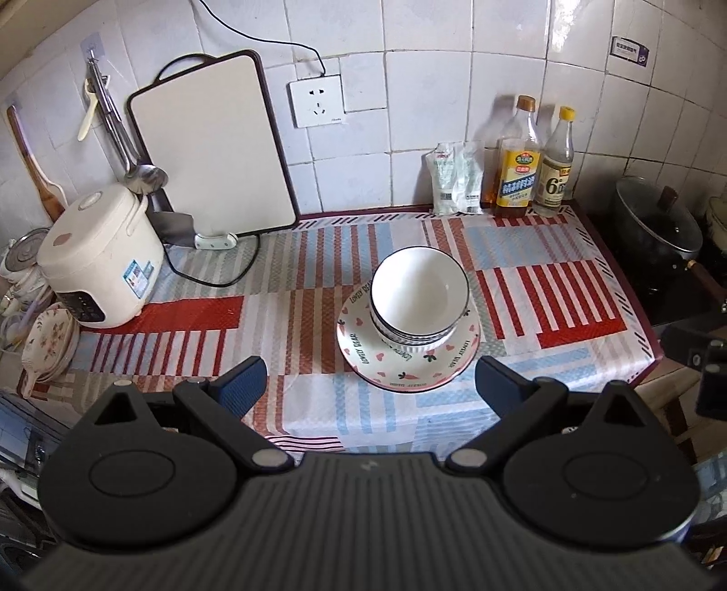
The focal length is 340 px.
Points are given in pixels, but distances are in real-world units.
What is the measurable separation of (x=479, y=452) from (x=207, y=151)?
0.646m

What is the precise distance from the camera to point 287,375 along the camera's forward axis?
18.97 inches

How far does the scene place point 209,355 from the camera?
1.681 ft

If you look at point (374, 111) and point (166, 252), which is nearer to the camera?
point (374, 111)

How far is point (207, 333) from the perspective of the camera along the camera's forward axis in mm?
541

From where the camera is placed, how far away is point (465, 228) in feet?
2.145

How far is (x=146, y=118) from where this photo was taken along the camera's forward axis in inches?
19.02

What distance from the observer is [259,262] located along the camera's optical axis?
63.6 cm

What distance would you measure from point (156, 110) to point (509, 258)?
2.351 feet

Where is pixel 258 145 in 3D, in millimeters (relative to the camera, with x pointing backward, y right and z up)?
(-554, -194, 243)

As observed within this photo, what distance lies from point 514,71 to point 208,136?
0.571 meters

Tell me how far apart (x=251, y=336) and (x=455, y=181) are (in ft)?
1.560

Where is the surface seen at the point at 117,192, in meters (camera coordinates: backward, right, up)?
(-0.508, -0.482, 0.172)

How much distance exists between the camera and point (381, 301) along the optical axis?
40.8 centimetres

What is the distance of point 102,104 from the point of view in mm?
424

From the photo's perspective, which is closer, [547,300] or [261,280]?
[547,300]

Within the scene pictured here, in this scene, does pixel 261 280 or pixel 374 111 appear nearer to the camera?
pixel 374 111

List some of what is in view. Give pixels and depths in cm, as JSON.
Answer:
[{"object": "white rice cooker", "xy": [100, 259], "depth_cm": 44.7}]
